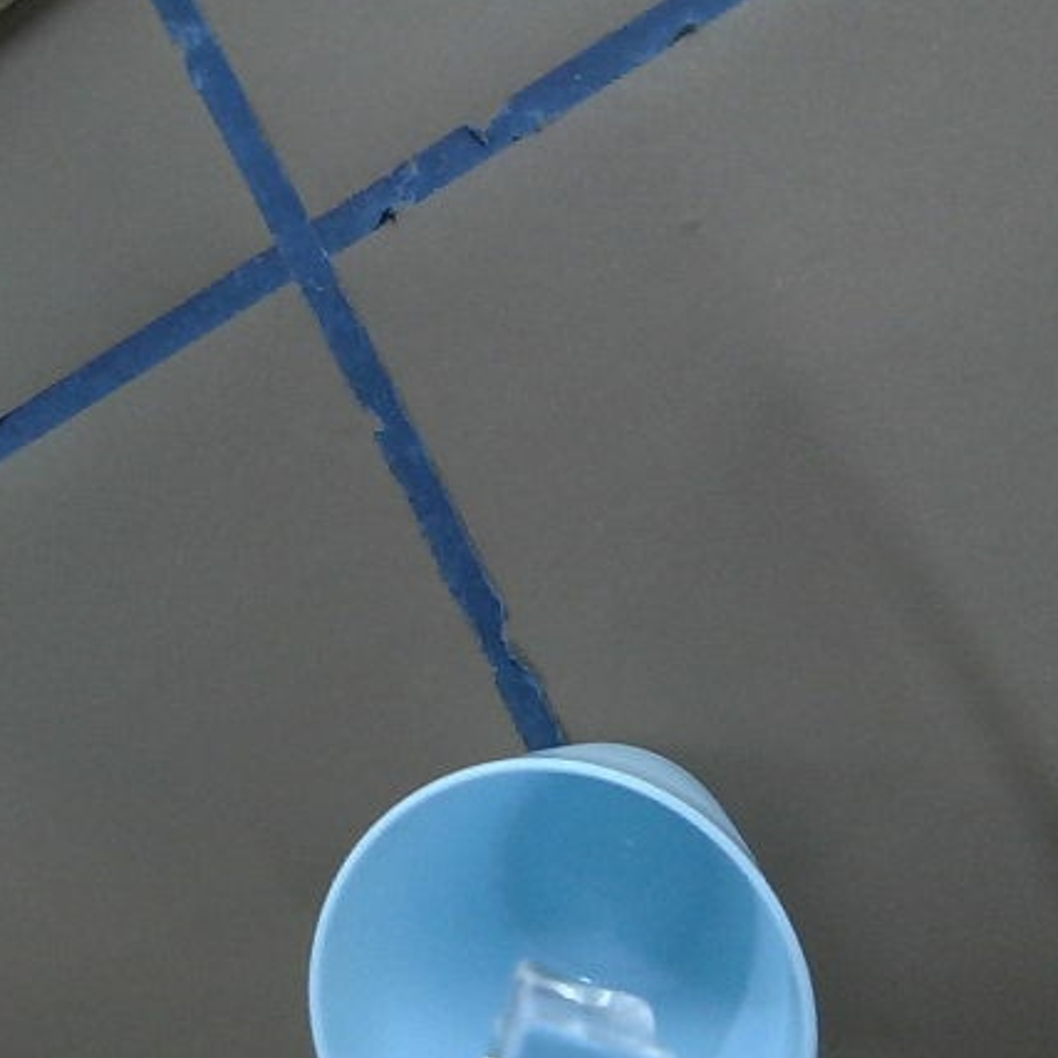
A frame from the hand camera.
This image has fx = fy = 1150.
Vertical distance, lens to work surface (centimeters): 25.4
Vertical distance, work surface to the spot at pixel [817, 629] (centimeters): 0.0
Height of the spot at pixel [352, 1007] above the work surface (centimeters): 7.3
